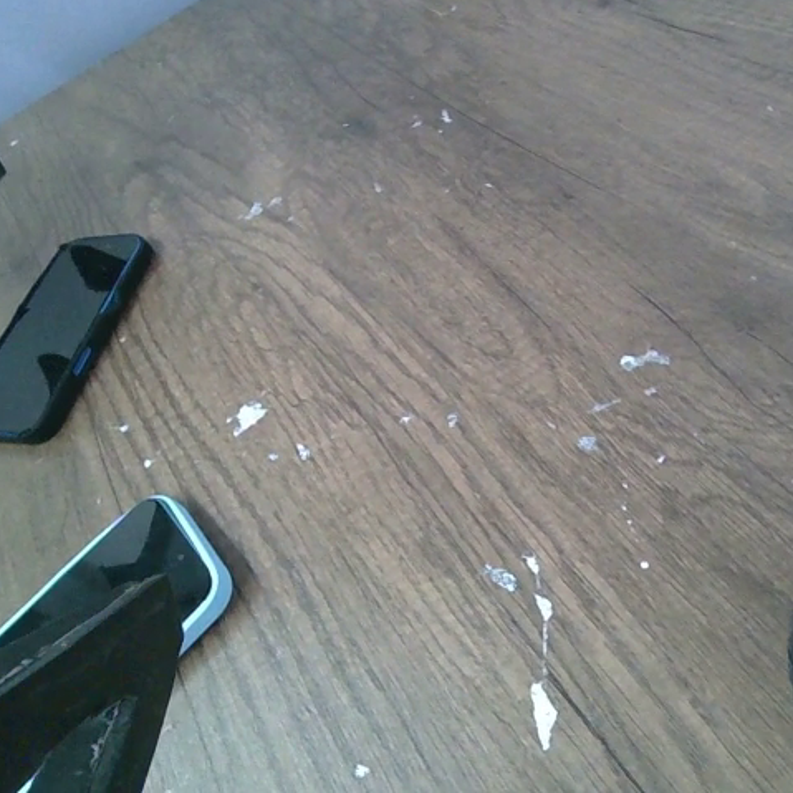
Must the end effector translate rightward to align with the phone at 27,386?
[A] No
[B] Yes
[A] No
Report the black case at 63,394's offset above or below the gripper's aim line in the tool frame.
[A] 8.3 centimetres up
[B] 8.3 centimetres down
[B] 8.3 centimetres down
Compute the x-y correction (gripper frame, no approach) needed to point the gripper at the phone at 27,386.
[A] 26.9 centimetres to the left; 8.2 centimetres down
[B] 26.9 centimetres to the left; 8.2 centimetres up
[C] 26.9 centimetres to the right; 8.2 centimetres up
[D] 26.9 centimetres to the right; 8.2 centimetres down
[A] 26.9 centimetres to the left; 8.2 centimetres down
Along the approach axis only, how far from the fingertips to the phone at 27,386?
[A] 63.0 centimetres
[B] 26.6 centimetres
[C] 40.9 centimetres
[B] 26.6 centimetres
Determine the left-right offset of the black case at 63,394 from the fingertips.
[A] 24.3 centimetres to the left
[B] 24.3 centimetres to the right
[A] 24.3 centimetres to the left
